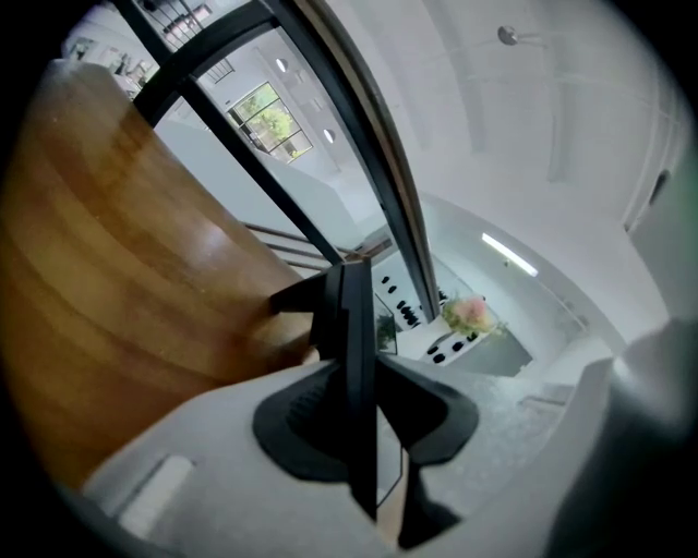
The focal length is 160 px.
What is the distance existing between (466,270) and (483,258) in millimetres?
471

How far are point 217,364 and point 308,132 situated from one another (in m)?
6.56

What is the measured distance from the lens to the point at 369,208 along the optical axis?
10.866 feet

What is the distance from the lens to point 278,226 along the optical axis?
163.1 cm

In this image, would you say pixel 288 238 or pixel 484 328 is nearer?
pixel 484 328

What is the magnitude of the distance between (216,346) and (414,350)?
472 mm

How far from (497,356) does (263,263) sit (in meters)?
3.81

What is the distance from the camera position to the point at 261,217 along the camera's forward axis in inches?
58.17

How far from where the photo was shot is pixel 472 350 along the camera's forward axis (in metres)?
2.63

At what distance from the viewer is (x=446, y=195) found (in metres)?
2.06

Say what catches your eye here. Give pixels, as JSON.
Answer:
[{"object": "thin black handset", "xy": [356, 327]}]

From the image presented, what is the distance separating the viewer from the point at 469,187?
1905 millimetres

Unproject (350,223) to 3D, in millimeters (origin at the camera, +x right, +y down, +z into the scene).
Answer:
(-65, -705, 2111)

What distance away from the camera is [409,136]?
10.433 feet

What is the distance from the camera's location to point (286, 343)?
0.16m

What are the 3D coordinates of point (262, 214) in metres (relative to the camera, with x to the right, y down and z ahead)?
(-0.934, -0.635, 1.467)

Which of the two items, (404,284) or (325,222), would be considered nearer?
(325,222)

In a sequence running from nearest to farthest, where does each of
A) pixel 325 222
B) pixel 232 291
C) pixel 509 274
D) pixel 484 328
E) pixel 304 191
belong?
pixel 232 291 < pixel 484 328 < pixel 304 191 < pixel 325 222 < pixel 509 274
